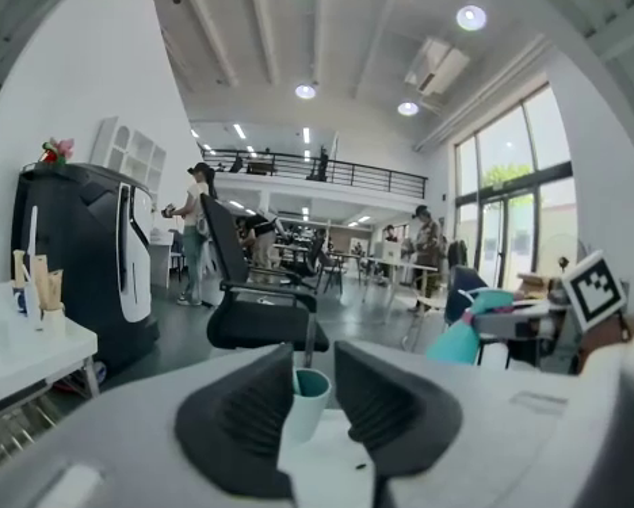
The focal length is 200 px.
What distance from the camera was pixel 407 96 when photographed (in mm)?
4852

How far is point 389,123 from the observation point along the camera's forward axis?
5636 mm

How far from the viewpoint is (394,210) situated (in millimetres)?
5901

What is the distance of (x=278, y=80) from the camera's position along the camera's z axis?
5.008m

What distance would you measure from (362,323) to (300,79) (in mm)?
6712

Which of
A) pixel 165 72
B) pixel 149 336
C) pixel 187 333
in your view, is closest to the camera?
pixel 149 336

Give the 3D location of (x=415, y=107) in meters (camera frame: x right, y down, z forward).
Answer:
(2.519, -3.632, 4.167)

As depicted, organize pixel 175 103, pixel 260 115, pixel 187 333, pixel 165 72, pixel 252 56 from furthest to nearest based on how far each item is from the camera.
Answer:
1. pixel 260 115
2. pixel 252 56
3. pixel 175 103
4. pixel 165 72
5. pixel 187 333

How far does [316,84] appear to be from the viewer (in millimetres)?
4752

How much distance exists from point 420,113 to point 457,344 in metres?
7.431

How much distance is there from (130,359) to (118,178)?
38.35 inches

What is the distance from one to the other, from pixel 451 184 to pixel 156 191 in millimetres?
6622

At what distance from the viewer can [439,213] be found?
536.1cm

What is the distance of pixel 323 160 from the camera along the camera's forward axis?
585.5 cm

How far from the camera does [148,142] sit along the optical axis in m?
1.832

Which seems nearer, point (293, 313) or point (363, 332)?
point (293, 313)

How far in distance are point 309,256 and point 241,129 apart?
590.0 cm

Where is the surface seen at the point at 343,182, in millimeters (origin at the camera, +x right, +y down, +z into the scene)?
(814, -2168, 5929)

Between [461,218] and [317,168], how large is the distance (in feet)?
14.420

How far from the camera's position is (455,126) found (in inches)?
172.38

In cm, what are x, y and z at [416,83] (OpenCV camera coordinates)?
(226.1, -372.6, 342.7)

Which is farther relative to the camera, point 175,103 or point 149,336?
point 175,103

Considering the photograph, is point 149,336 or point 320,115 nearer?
point 149,336
